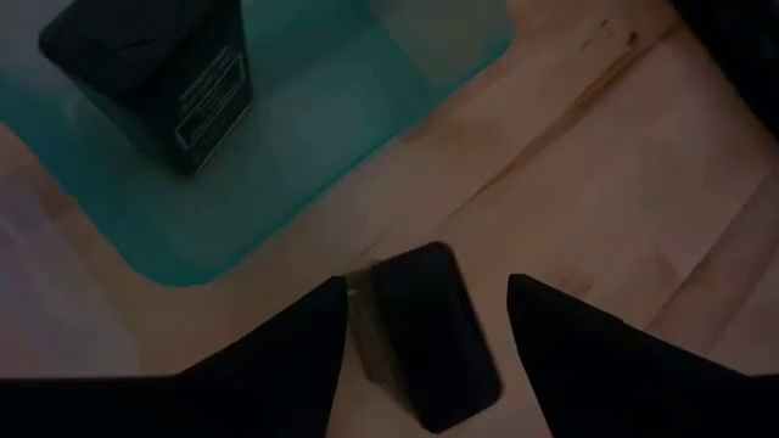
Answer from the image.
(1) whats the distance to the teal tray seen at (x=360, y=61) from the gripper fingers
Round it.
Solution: 17 centimetres
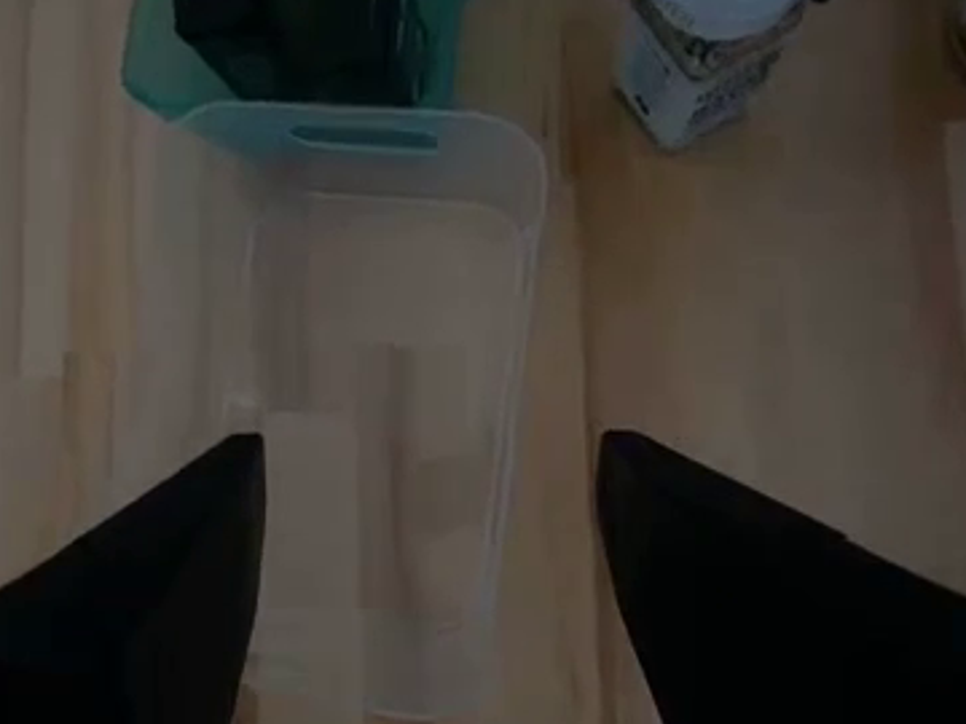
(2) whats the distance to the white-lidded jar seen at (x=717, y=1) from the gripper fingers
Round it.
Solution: 21 centimetres
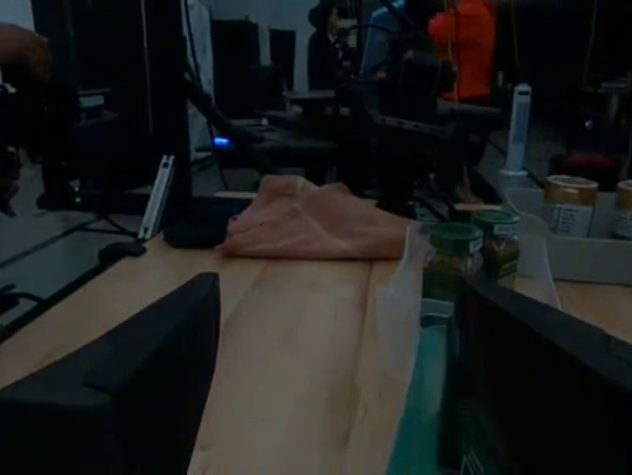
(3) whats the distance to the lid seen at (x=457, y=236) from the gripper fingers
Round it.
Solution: 32 centimetres
